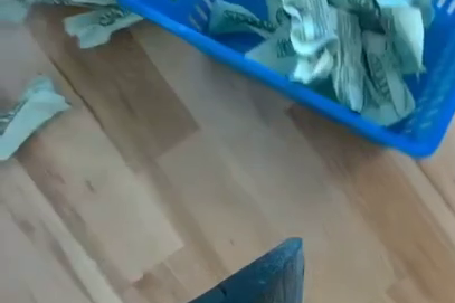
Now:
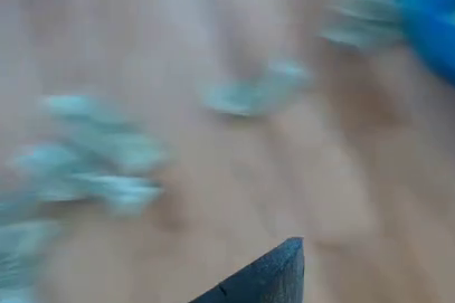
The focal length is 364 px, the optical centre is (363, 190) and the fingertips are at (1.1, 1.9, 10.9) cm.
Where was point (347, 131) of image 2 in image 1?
[137, 146]
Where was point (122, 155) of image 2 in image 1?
out of view
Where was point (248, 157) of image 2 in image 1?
[21, 204]
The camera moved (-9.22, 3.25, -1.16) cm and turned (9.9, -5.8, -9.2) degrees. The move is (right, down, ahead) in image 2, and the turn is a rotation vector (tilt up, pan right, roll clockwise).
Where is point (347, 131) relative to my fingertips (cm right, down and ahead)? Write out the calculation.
Same point in image 1: (137, 146)
Lens distortion: small
Corrected for the turn = (137, 146) rotated by (-9.9, 5.8, 9.2) degrees = (192, 179)
Shift in x = 192 - 347 = -155 px
Pixels from centre = 192 - 363 = -171 px
Depth = (focal length · move right - pixels from centre · move ahead) / shift = (364 · (-9.22) - (-171) · (-1.16)) / (-155) = (-3356.08 - 198.36) / (-155) = -3554.44 / (-155) = 22.9 cm
Right of the camera = (x - centre x) · depth / focal length = (347 - 363) · 22.9 / 364 = -1.0 cm
Down from the camera = (y - centre y) · depth / focal length = (131 - 190) · 22.9 / 364 = -3.7 cm
From the fingertips = (right, down, depth) - fingertips = (-1.0, -3.7, 22.9) - (1.1, 1.9, 10.9) = (-2.1, -5.6, 12.0) cm
Would closing now pinch that exact spot? no
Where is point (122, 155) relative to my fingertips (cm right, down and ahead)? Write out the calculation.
Same point in image 1: out of view, so can't triangulate
Estimated depth ≈ 20.9 cm
Right of the camera ≈ -14.1 cm
Down from the camera ≈ -2.0 cm
From the fingertips = (right, down, depth) - fingertips = (-14.1, -2.0, 20.9) - (1.1, 1.9, 10.9) = (-15.2, -3.9, 10.0) cm
Would closing now pinch that exact spot? no
